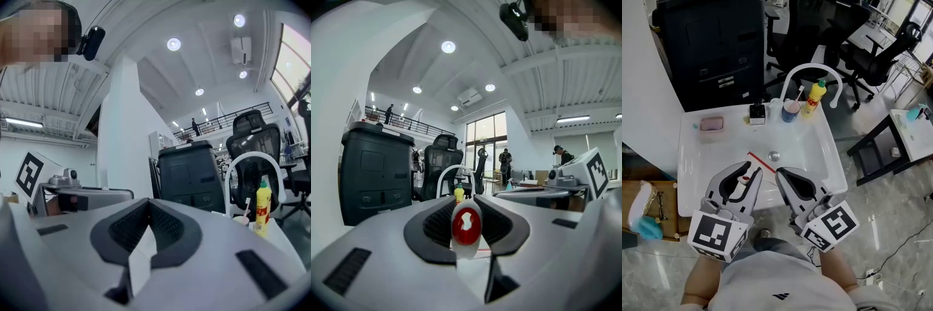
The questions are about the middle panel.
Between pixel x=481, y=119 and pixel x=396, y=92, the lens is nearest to pixel x=396, y=92.
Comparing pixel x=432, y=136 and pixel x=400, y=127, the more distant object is pixel x=432, y=136.
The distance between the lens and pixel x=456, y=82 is 12.2 ft.
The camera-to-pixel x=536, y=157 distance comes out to 12.7 ft.
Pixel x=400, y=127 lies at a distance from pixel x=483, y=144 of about 17.5 ft.
